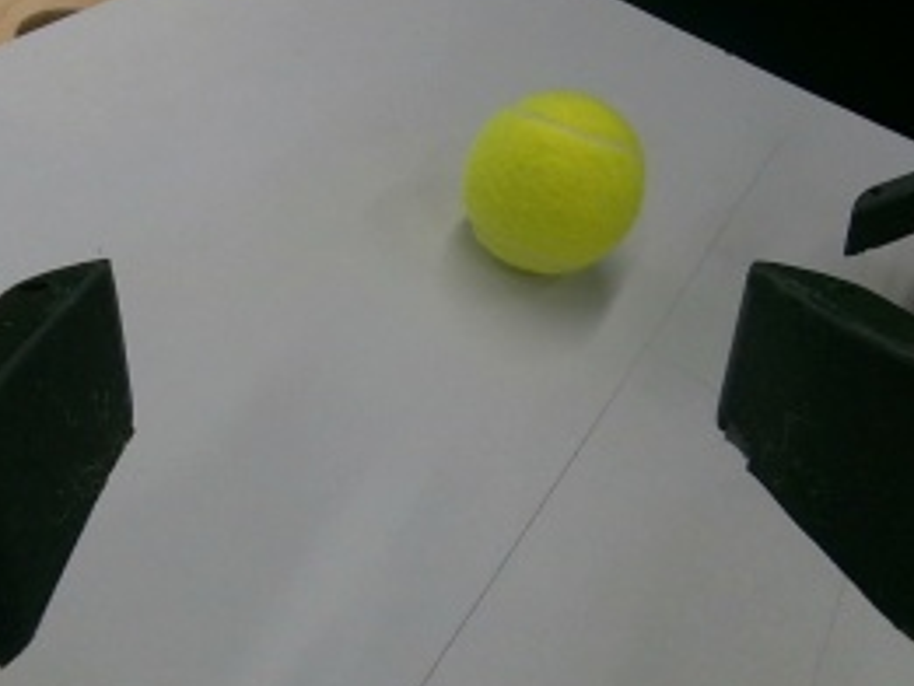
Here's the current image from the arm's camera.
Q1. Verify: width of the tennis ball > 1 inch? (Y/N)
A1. Y

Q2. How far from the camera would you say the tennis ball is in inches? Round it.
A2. 10

